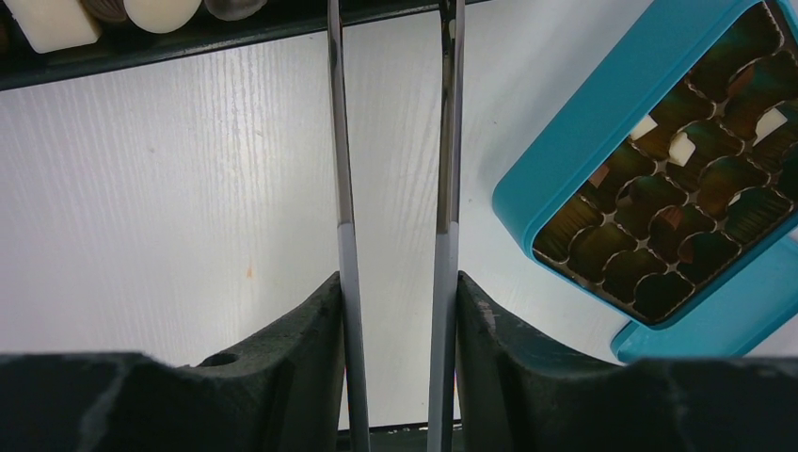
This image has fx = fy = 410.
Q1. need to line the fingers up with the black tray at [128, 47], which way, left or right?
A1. left

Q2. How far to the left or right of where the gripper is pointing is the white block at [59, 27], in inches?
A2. left by 6.0 inches

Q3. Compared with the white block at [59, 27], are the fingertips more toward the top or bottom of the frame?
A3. bottom

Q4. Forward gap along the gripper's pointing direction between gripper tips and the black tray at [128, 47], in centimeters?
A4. around 10.4 centimeters

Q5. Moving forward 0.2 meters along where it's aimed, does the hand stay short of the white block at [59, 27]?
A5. no

